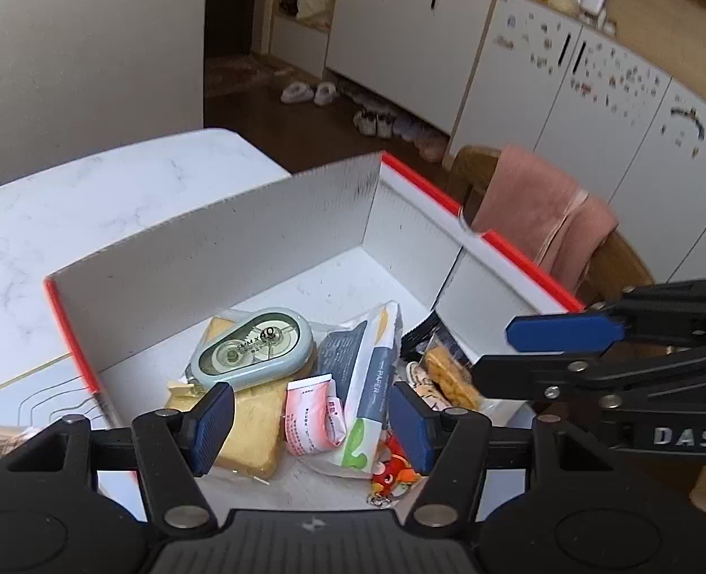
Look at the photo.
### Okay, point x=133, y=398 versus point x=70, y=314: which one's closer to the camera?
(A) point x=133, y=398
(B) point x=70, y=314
B

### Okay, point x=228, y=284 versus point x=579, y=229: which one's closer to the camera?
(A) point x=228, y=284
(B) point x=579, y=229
A

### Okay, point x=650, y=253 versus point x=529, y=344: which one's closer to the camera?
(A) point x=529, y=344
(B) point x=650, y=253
A

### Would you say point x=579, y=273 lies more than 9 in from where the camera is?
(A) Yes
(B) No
A

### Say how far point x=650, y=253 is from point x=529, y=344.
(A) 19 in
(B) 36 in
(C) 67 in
C

